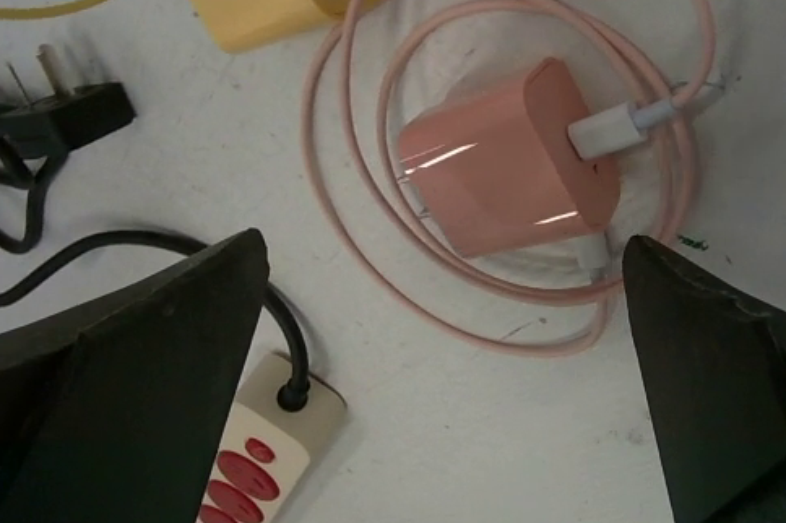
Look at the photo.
For moving the plug at (69, 121) to the beige power strip at (270, 445), state the direction in the image: up or down.
Down.
With respect to the image's vertical axis, is the small red button at (252, 479) displaced down or up from the plug at (69, 121)?
Down.
Looking at this shot, are the fingertips on the left side of the plug at (69, 121)? (Y/N)
N.
Horizontally in the photo, is the path from the beige power strip at (270, 445) to the plug at (69, 121) to the right or to the left?
Left.
Holding the gripper in place, would the small red button at (252, 479) need a rightward shift to come in line with it? (Y/N)
Y.
